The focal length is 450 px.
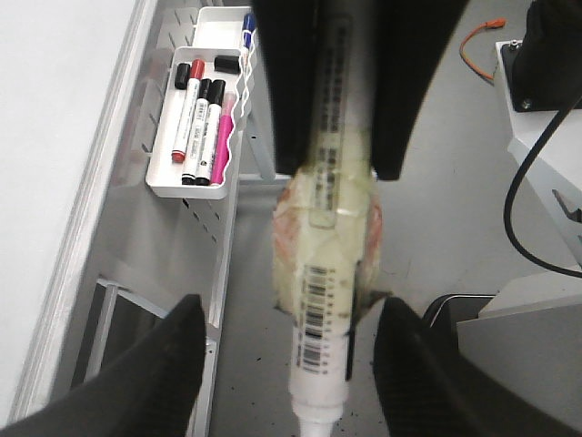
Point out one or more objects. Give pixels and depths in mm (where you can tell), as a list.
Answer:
- marker (319, 346): 99 mm
- black cable (508, 208)

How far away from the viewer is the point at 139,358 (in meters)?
0.081

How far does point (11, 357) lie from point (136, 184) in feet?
0.738

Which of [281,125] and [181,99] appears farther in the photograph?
[181,99]

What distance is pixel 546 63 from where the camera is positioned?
37.0 cm

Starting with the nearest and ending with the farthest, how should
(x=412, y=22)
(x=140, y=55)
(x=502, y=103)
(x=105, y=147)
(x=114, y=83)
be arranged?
1. (x=412, y=22)
2. (x=105, y=147)
3. (x=114, y=83)
4. (x=140, y=55)
5. (x=502, y=103)

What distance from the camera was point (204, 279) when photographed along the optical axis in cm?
63.8

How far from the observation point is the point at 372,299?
10.9cm

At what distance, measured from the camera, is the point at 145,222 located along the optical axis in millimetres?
466

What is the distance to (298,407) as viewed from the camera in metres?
0.103

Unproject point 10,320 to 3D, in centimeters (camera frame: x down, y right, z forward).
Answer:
(6.8, -15.9, 25.7)

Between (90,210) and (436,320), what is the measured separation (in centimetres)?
77.4

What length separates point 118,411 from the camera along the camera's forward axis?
65 millimetres

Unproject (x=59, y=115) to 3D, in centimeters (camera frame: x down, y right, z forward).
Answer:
(-5.8, -15.8, 30.9)

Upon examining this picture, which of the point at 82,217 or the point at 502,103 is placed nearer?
the point at 82,217

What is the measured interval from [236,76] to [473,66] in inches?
40.61

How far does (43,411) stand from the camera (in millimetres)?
65
